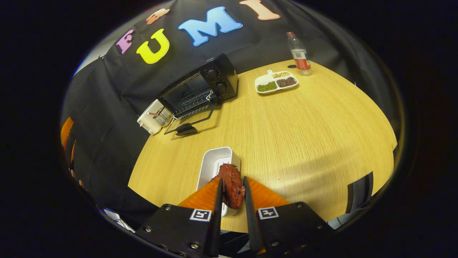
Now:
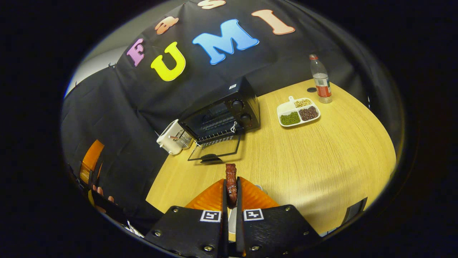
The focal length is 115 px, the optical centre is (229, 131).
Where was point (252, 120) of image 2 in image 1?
[228, 88]
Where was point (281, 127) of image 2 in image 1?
[258, 95]
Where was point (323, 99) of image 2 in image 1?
[302, 72]
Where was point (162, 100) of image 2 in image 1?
[145, 82]
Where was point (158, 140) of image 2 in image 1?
[138, 120]
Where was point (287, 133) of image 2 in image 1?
[264, 100]
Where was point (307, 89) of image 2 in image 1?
[288, 66]
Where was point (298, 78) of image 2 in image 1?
[280, 58]
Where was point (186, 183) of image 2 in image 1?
[162, 158]
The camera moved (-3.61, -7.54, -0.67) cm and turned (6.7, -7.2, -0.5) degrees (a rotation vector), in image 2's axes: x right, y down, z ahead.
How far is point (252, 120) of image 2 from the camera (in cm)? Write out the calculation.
In image 1: (228, 88)
Lens distortion: too large to triangulate
Estimated depth ≈ 40.5 cm
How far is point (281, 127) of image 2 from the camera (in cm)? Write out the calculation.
In image 1: (258, 95)
Lens distortion: too large to triangulate
Estimated depth ≈ 36.6 cm
